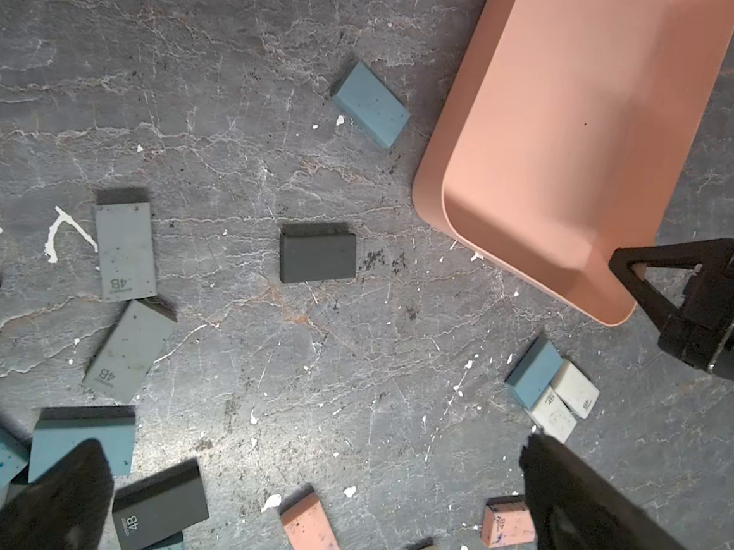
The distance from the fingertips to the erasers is 14.7 centimetres.
